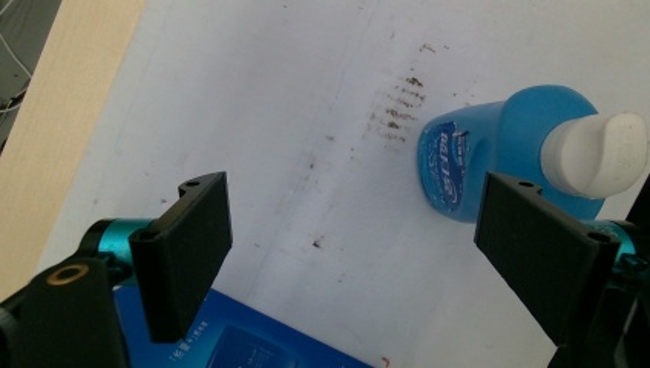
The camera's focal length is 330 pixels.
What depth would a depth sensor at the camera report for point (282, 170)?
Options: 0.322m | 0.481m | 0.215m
0.322m
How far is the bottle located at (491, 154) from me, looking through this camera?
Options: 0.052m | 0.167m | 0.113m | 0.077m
0.167m
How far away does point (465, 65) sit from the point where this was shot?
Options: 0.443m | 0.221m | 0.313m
0.313m
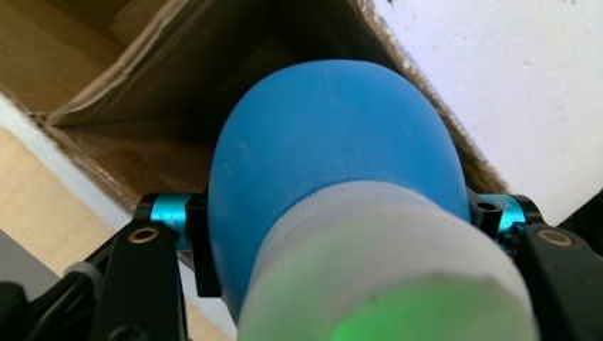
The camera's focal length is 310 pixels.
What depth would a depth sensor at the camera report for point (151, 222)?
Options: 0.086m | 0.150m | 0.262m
0.086m
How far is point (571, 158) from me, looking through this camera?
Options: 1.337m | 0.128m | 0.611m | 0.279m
0.279m
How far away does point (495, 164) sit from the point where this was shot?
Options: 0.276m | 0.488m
0.276m
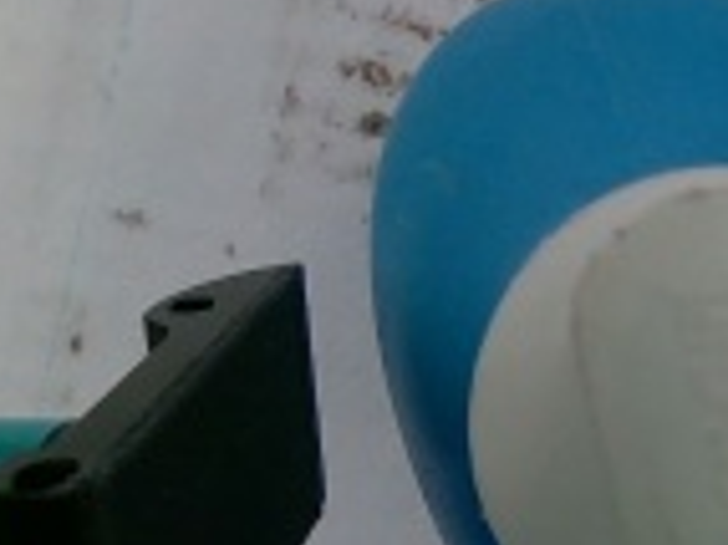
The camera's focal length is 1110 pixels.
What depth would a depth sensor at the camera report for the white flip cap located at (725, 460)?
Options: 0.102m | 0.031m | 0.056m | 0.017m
0.056m
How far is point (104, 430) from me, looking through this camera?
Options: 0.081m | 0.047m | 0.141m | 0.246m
0.081m
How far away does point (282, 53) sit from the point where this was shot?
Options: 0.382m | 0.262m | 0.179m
0.262m
